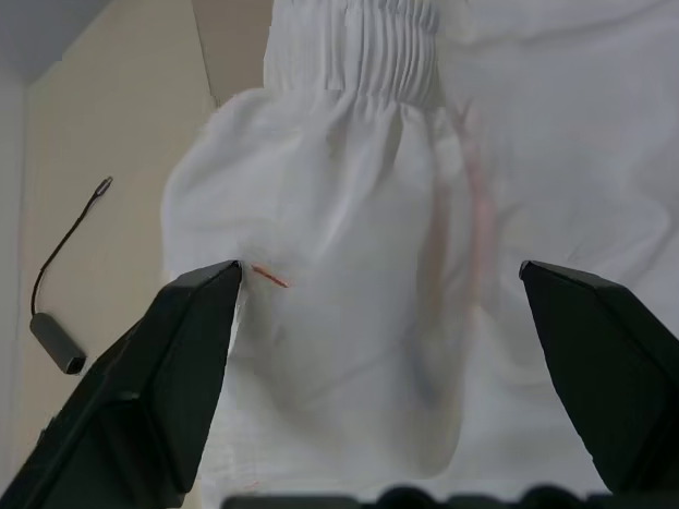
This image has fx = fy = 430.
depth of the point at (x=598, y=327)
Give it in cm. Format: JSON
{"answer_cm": 7.7}
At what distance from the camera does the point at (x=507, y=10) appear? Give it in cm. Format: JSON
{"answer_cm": 29.1}
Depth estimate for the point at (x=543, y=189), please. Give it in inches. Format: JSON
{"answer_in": 10.2}
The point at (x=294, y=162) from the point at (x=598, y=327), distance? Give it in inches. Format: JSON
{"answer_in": 3.0}
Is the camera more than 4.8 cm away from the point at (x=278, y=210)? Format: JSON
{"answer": true}
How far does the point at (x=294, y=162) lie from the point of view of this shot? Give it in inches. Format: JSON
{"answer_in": 4.4}
